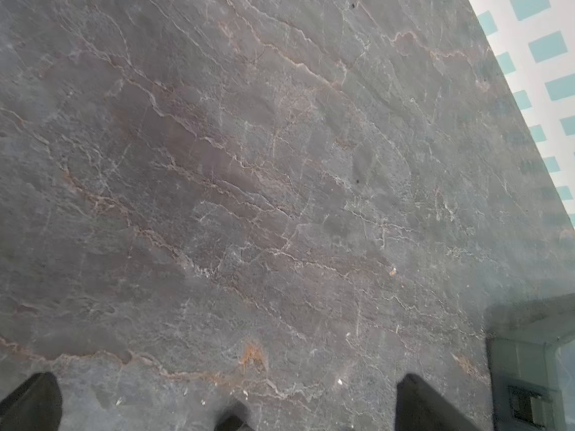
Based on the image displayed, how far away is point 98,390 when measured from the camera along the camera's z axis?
13.3cm

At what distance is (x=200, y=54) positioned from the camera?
0.586 ft

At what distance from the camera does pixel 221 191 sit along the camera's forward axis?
7.15 inches

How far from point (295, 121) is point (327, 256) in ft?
0.280

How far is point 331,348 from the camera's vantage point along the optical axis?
0.756 ft

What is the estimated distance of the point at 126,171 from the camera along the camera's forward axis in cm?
14.7

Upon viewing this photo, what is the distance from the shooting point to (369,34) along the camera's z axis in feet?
0.949

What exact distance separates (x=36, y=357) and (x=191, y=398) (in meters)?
0.073

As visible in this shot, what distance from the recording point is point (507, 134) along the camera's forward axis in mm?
470

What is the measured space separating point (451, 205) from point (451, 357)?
12.6cm

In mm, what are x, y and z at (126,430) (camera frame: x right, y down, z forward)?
(-70, 87, 140)

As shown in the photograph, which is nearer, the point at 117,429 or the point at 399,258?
the point at 117,429

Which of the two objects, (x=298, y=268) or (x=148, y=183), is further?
(x=298, y=268)

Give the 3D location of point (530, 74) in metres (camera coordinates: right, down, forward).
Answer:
(0.312, -0.175, 0.510)

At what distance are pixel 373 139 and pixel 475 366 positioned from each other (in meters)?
0.227

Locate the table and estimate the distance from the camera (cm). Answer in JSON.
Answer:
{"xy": [152, 117], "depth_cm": 15.7}

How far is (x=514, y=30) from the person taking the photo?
477 mm

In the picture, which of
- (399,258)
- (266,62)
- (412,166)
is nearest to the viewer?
(266,62)
